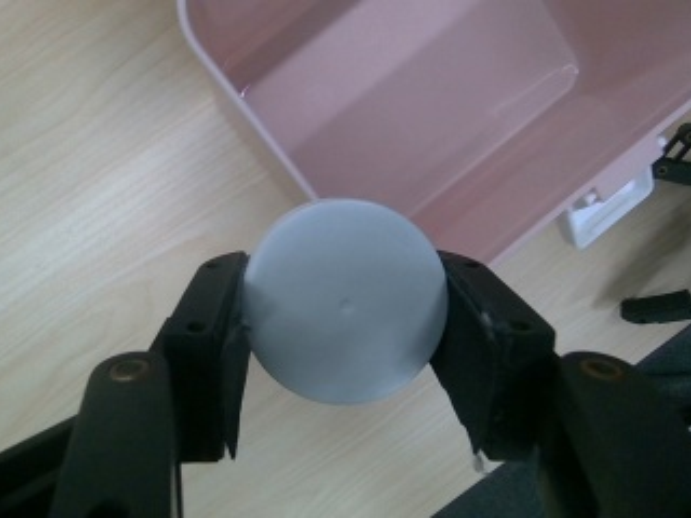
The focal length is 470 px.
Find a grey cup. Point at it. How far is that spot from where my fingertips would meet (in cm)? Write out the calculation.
Where the fingertips would meet: pixel (333, 290), depth ≈ 11.4 cm
Grey cup: pixel (344, 298), depth ≈ 9.0 cm
Forward = object depth − fingertip depth = 9.0 − 11.4 = -2.4 cm
Right of the fingertips ≈ 0.0 cm
Down from the fingertips ≈ 0.0 cm
Straight-line distance = √(forward² + right² + down²) = √((-2.4)² + 0.0² + 0.0²) = 2.4 cm
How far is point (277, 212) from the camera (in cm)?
29.8
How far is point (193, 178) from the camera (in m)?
0.29
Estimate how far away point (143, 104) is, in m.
0.28
